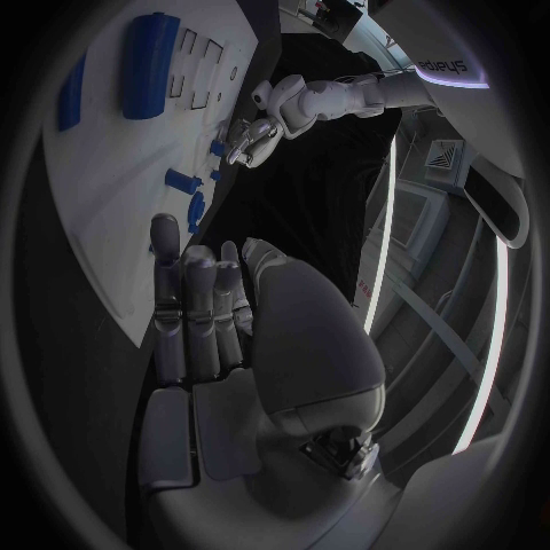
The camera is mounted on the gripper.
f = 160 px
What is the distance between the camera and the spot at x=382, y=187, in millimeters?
2169 millimeters
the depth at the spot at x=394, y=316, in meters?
2.17 meters
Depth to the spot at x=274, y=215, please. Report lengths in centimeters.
94 centimeters
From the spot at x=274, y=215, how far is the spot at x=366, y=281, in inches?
81 inches
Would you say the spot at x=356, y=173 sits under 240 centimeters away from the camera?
yes
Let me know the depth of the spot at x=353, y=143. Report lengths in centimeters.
105 centimeters
